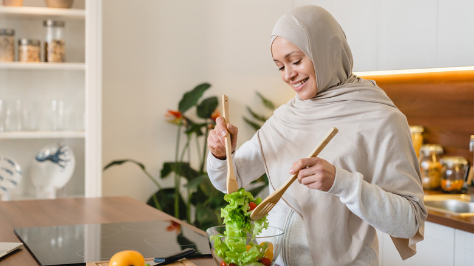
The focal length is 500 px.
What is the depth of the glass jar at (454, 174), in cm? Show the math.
Endpoints: (454, 156), (454, 193)
Actual span ≈ 20.2 cm
Span in the image = 193 - 156 = 37 px
Depth = focal length · actual span / span in the image = 500 · 20.2 / 37 = 273.0 cm
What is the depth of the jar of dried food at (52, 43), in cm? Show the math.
Endpoints: (53, 19), (54, 62)
Actual span ≈ 25.2 cm
Span in the image = √((54 - 53)² + (62 - 19)²) = 43 px
Depth = focal length · actual span / span in the image = 500 · 25.2 / 43 = 293.0 cm
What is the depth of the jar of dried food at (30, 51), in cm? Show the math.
Endpoints: (29, 38), (29, 62)
Actual span ≈ 13.5 cm
Span in the image = 62 - 38 = 24 px
Depth = focal length · actual span / span in the image = 500 · 13.5 / 24 = 281.2 cm
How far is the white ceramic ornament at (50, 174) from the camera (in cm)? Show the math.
Endpoints: (53, 144), (53, 198)
Actual span ≈ 32.7 cm
Span in the image = 198 - 144 = 54 px
Depth = focal length · actual span / span in the image = 500 · 32.7 / 54 = 302.8 cm
